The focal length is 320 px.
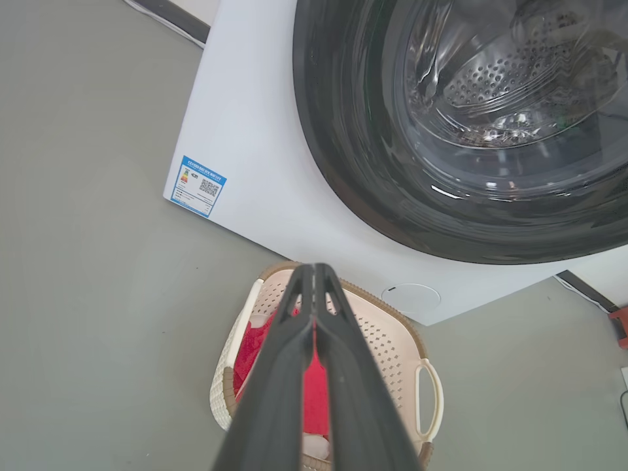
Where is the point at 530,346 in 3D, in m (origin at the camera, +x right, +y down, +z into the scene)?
(0.618, 0.318, 0.896)

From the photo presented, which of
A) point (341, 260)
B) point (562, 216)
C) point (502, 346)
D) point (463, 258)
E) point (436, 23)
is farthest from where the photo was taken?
point (502, 346)

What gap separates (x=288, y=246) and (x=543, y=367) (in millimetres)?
827

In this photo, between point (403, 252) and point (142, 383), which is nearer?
point (142, 383)

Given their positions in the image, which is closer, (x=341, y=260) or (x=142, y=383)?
(x=142, y=383)

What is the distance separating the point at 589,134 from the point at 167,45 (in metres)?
0.91

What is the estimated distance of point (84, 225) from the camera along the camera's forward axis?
48.1 centimetres

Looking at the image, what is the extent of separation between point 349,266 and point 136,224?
0.37m

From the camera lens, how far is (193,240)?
0.55 metres

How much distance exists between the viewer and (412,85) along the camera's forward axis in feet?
1.14

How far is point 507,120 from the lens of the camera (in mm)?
372

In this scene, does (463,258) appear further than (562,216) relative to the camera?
Yes

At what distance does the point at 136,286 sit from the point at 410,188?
41.6 cm

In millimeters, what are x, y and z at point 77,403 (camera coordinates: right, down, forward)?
(-280, 199, 372)

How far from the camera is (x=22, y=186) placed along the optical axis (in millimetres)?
466

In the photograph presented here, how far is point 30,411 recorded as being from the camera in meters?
0.35

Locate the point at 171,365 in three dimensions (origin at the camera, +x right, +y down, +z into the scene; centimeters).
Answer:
(-19.7, 18.0, 44.3)

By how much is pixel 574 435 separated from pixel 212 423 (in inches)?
36.50

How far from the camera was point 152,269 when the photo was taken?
496mm

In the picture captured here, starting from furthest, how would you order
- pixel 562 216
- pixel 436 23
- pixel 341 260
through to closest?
pixel 341 260 → pixel 562 216 → pixel 436 23

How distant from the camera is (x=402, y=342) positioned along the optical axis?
1.718 ft

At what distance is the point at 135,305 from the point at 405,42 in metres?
0.48

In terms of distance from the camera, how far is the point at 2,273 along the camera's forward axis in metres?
0.40
